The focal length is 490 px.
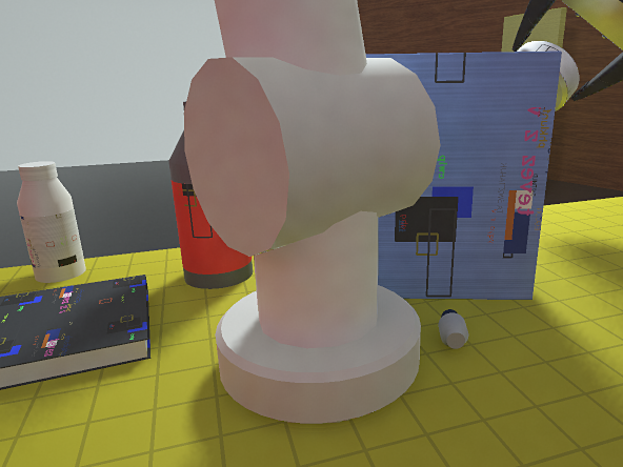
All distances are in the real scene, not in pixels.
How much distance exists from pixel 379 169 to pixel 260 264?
0.093 m

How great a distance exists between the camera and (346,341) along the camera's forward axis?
0.298 m

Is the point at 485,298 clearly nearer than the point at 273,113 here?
No

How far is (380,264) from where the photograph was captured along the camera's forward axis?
1.371 feet

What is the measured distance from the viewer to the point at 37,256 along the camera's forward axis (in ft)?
1.602

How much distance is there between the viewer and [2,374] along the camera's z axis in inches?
13.05

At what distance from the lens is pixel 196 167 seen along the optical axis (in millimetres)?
295

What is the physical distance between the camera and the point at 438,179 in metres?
0.388

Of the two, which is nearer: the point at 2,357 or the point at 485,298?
the point at 2,357

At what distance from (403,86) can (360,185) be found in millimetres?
69

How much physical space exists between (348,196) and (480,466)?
15.5 centimetres

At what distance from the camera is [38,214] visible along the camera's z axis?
0.474m

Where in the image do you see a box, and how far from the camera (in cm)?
(476, 179), 38.4 cm

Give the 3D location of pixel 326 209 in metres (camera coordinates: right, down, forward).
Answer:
(0.008, -0.012, 0.250)

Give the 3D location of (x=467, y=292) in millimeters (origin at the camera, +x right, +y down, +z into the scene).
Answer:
(137, 52, 417)

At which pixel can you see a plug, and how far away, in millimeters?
[453,329], 339 millimeters

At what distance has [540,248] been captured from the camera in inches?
20.72

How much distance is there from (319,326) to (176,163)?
8.77 inches

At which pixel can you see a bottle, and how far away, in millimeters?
[48,224], 480 millimeters
